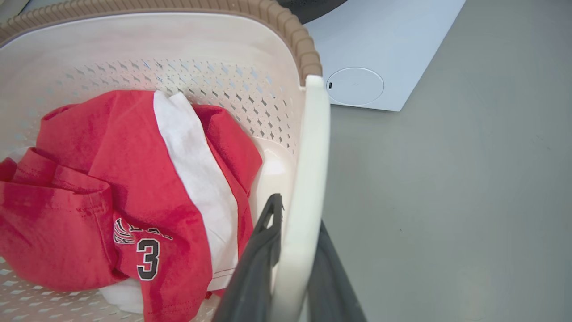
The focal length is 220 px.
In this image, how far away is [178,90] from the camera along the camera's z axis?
0.658 feet

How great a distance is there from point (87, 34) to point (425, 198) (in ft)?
1.601

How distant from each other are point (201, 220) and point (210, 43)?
5.32 inches

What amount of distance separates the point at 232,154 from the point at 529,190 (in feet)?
1.629

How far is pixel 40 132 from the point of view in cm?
17.7

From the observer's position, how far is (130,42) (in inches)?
6.66

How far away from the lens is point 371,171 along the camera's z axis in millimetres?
409

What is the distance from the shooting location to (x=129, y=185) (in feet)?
0.587

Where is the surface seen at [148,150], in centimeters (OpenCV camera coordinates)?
(-11.1, -0.9, 17.5)

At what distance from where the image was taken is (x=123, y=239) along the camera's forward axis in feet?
0.556

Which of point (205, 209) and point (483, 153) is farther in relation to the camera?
point (483, 153)

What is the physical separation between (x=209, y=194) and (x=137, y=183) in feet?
0.203

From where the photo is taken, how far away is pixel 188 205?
174 millimetres

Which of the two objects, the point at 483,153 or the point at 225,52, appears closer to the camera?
the point at 225,52

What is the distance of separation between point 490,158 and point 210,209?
1.534 ft

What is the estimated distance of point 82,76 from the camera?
195 millimetres

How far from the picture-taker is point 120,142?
0.174 metres

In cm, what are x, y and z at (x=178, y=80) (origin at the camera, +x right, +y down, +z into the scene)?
(-9.5, -7.2, 19.4)

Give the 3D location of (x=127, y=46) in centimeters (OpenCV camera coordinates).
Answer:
(-12.8, -9.3, 17.2)

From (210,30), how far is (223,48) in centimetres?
1.4
